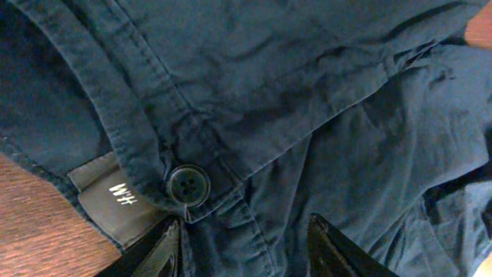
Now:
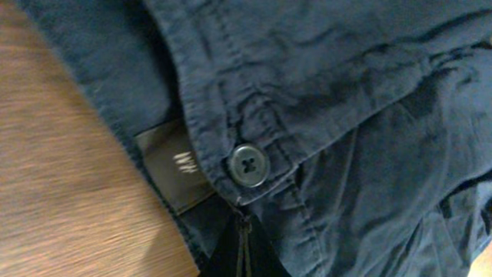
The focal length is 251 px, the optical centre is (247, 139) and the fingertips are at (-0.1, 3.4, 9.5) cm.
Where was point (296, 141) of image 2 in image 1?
[239, 158]
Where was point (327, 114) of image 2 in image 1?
[273, 126]
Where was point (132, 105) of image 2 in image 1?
[51, 147]
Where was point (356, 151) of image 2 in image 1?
[307, 161]
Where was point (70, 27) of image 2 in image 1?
out of view
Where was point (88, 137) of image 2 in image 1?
[13, 185]
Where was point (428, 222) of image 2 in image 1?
[413, 231]
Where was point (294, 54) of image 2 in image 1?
[228, 69]
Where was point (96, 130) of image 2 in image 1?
[21, 177]
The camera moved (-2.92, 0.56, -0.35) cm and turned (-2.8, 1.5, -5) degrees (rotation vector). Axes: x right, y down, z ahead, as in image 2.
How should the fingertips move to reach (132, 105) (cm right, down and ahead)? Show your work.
In image 1: (51, 147)
Lens distortion: small
Corrected for the turn = (51, 147) rotated by (2.8, -1.5, 5) degrees = (41, 117)
Disparity in x = 41 - 132 = -91 px
Pixels from centre = 41 - 247 = -206 px
Depth = (focal length * move right - pixels from centre * move ahead) / disparity = (251 * (-2.92) - (-206) * (-0.35)) / (-91) = (-732.92 - 72.1) / (-91) = -805.02 / (-91) = 8.8 cm
Right of the camera = (x - centre x) * depth / focal length = (132 - 247) * 8.8 / 251 = -4.0 cm
Down from the camera = (y - centre y) * depth / focal length = (105 - 139) * 8.8 / 251 = -1.2 cm
From the fingertips = (right, down, depth) - fingertips = (-4.0, -1.2, 8.8) - (-0.1, 3.4, 9.5) = (-3.9, -4.6, -0.7) cm
Would closing now pinch that exact spot? no
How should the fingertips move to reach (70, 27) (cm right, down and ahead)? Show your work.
In image 1: out of view, so can't triangulate
Estimated depth ~ 8.6 cm
Right of the camera ~ -6.2 cm
Down from the camera ~ -3.9 cm
From the fingertips = (right, down, depth) - fingertips = (-6.2, -3.9, 8.6) - (-0.1, 3.4, 9.5) = (-6.1, -7.3, -0.9) cm
Would closing now pinch that exact spot? no
